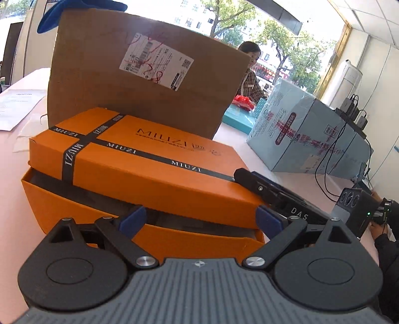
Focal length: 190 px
measured depth of pixel (158, 88): 35 centimeters
depth excess of pixel (84, 50) over pixel (169, 193): 7 centimeters
farther item, pixel (137, 26) vs pixel (335, 49): pixel (335, 49)
pixel (210, 62) behind pixel (165, 196) (depth): 19 centimeters
real distance pixel (169, 193) to pixel (84, 50): 30 centimeters
pixel (210, 62)–pixel (158, 88) distance: 12 centimeters
true distance pixel (165, 196) to pixel (137, 26): 30 centimeters
